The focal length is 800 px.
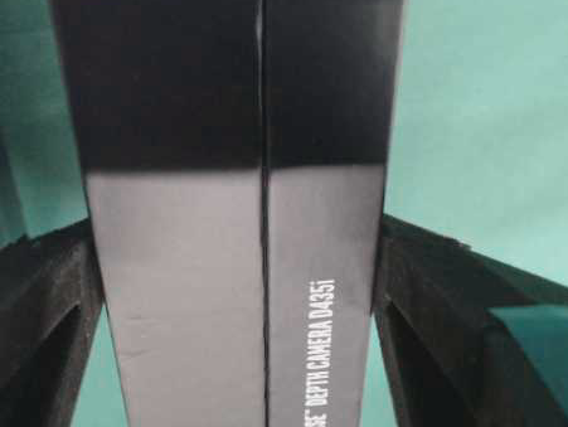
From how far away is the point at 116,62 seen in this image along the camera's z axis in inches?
4.71

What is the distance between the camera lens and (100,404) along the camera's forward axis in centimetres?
30.8

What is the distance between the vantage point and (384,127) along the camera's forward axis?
0.433ft

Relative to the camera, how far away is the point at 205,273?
14.9cm

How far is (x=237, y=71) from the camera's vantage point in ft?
0.402

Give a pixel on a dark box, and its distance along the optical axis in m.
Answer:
[231, 155], 0.133 m

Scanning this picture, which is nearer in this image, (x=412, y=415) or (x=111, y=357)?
(x=412, y=415)

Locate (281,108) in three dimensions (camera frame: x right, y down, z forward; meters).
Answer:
(0.000, -0.017, 0.128)

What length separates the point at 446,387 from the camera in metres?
0.132

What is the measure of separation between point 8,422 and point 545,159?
23.4cm

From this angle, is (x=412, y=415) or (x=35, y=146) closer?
(x=412, y=415)

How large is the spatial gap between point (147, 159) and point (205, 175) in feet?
0.033

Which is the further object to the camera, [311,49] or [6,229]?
[6,229]

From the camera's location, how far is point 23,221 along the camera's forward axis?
25.3 centimetres

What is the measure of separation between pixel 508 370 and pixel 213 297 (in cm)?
6.9

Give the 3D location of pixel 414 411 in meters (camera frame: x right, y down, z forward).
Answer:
(0.022, 0.033, 0.137)

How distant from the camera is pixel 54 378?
0.461 ft

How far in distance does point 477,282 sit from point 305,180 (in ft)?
0.114
